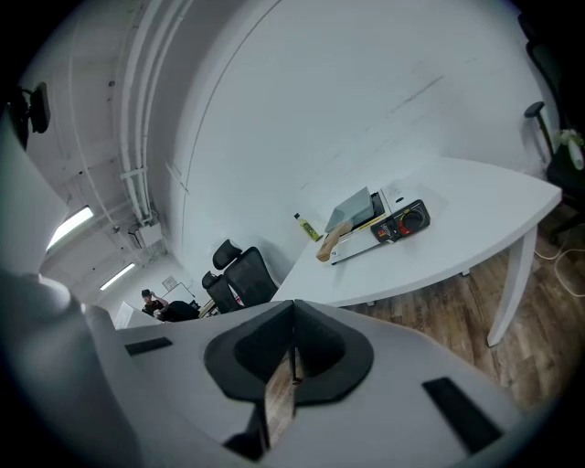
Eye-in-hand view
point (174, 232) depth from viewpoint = 293cm
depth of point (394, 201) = 31cm
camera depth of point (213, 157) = 112cm
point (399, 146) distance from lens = 51cm
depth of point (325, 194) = 84cm
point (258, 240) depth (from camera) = 137cm
